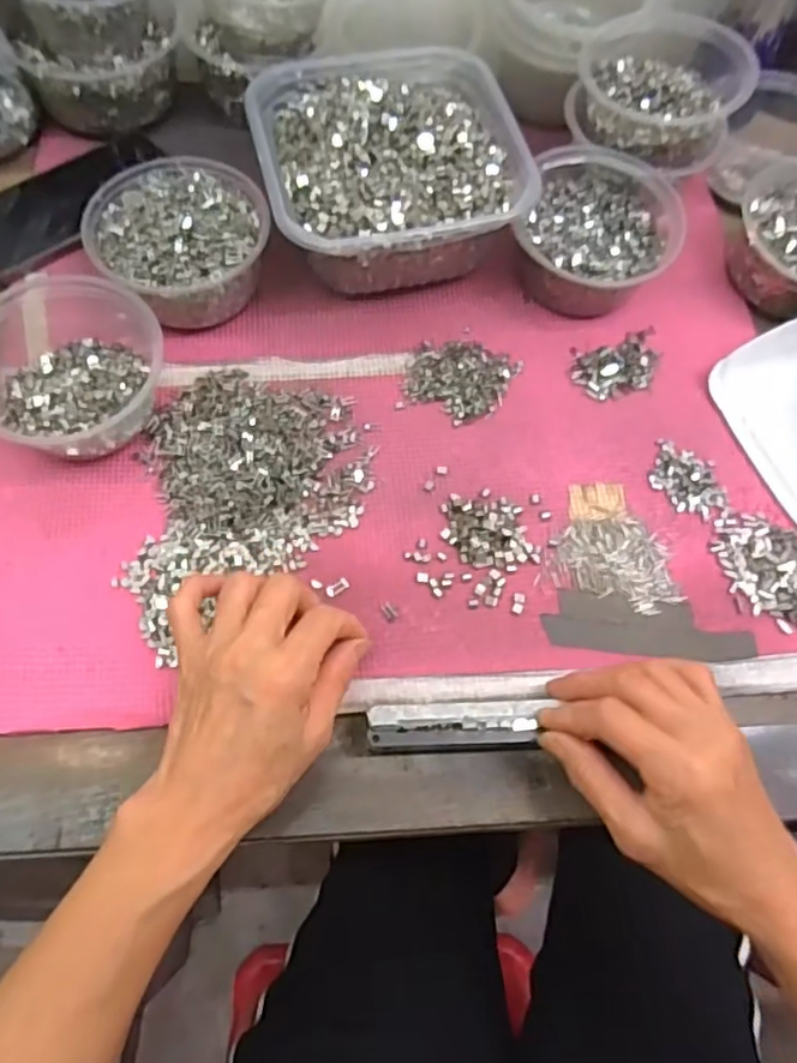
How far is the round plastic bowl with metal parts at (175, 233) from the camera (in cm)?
48.0
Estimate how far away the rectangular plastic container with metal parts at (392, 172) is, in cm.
50.7
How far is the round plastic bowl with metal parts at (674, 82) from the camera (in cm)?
50.5
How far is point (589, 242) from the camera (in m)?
0.470
